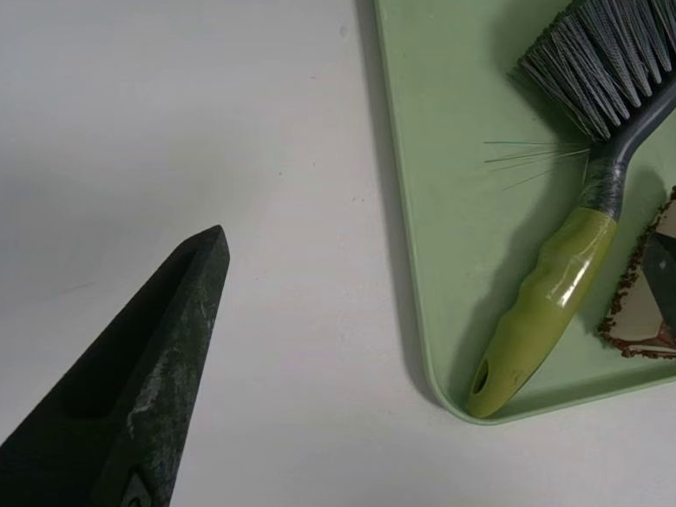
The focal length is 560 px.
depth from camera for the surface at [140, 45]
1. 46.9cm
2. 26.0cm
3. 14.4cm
2
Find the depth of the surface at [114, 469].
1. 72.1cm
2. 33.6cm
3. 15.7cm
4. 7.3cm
4
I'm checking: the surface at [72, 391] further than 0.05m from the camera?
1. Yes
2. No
1
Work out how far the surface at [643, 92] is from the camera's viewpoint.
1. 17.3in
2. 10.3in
2
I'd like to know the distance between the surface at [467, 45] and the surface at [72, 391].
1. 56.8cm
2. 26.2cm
2
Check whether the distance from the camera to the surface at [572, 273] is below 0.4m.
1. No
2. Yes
2
